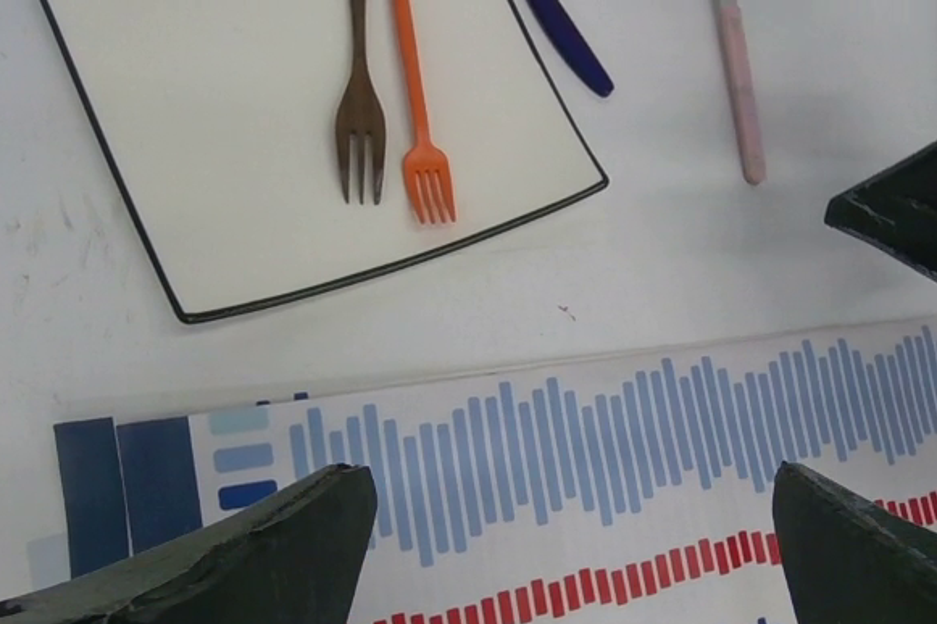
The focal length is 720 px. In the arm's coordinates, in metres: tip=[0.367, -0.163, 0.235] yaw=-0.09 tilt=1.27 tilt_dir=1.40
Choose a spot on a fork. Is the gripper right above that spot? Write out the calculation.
Fork: pixel (426, 160)
Spot straight below the gripper: (453, 580)
Error right in the picture ≈ -0.030 m
Error up in the picture ≈ 0.202 m
Picture right, in the arm's axes = (cos(yaw), sin(yaw)) = (cos(-0.09), sin(-0.09)) = (0.996, -0.090)
Picture up, in the arm's axes = (-sin(yaw), cos(yaw)) = (0.090, 0.996)
Move = error right × picture right + error up × picture up = -0.030 × (0.996, -0.090) + 0.202 × (0.090, 0.996) = (-0.012, 0.204) m
Target = tip + move = (0.367, -0.163) + (-0.012, 0.204) = (0.355, 0.041) m
Length of the move = √((-0.012)² + 0.204²) = 0.204 m
Lined up (within 0.02 m)? 0.204 ≥ 0.02, so no
